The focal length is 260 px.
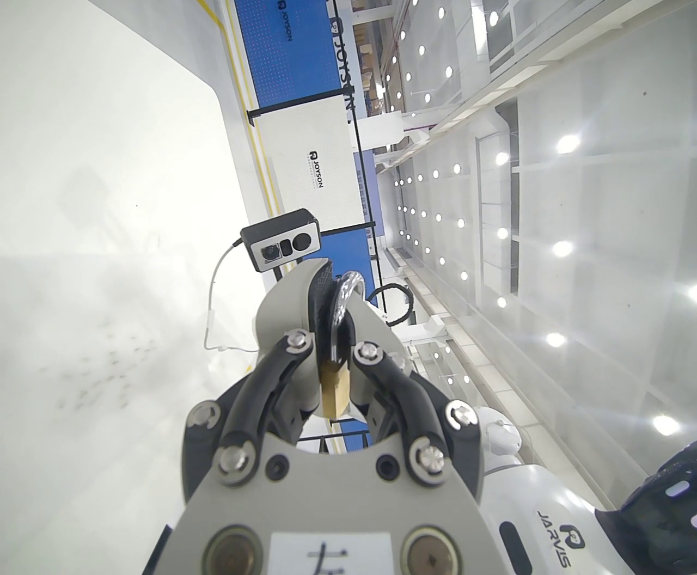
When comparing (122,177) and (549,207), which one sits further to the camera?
(549,207)

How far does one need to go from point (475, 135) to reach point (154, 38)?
249.86 inches

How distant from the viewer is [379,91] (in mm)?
7419

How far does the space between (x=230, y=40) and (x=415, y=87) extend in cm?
630.7

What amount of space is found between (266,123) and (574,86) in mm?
4676

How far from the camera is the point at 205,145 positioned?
1.636 ft

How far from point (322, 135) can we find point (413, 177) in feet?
19.935

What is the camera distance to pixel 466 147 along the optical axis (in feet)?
19.918

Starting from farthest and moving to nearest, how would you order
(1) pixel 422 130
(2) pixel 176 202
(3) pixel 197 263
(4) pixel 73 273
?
(1) pixel 422 130, (3) pixel 197 263, (2) pixel 176 202, (4) pixel 73 273

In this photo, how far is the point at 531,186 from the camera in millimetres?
4795

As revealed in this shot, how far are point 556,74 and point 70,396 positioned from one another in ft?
20.687

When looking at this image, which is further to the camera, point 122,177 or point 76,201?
point 122,177

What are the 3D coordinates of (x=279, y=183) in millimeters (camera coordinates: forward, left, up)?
(3082, 710, 1249)

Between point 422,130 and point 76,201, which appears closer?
point 76,201

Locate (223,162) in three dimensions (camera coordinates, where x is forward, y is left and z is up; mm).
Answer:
(566, 256, 278)

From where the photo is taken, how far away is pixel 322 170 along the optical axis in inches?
118.07

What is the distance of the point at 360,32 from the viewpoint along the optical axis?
6.779 metres

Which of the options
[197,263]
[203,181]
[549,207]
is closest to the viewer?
[197,263]

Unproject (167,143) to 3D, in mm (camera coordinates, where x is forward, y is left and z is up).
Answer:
(383, 263, 221)

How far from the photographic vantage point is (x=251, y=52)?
256.3 centimetres

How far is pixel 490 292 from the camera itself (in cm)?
642.5

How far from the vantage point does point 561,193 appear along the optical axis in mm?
4264

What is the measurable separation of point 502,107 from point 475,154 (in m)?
1.008
